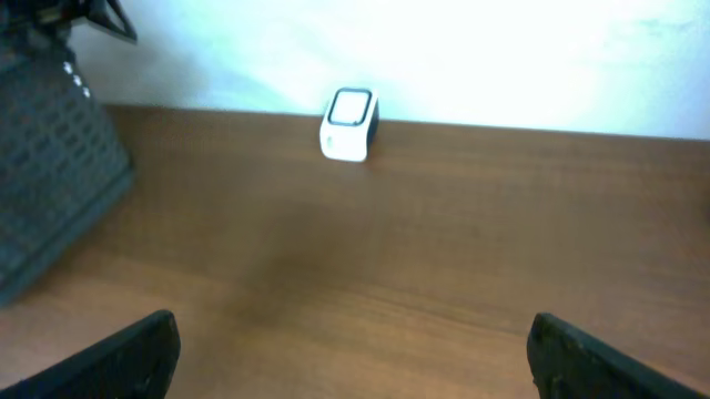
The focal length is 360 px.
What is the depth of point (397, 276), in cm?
49.8
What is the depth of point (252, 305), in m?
0.50
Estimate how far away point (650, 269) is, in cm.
45.3
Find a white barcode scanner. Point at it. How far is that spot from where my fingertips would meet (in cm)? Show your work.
Where the fingertips would meet: at (351, 330), depth ≈ 9.5 cm
White barcode scanner: at (348, 126), depth ≈ 64.6 cm
Ahead = object depth - fingertip depth = 64.6 - 9.5 = 55.1 cm
Right of the fingertips ≈ -0.5 cm
Down from the fingertips ≈ -16.3 cm
Distance = √(ahead² + right² + down²) = √(55.1² + (-0.5)² + (-16.3)²) = 57.5 cm
